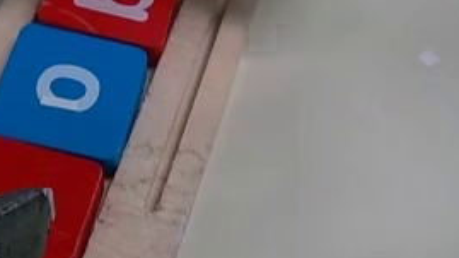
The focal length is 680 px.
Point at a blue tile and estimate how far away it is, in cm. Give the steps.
Position in the image: (69, 93)
Endpoints: (3, 70), (136, 114)
Apparent size = √((136 - 3)² + (114 - 70)²) = 140 px
Real size ≈ 3.2 cm
Depth = focal length × real size / apparent size = 680 × 3.2 / 140 = 15.5 cm
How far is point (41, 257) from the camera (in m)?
0.101
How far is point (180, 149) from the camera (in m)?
0.156
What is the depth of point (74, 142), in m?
0.149
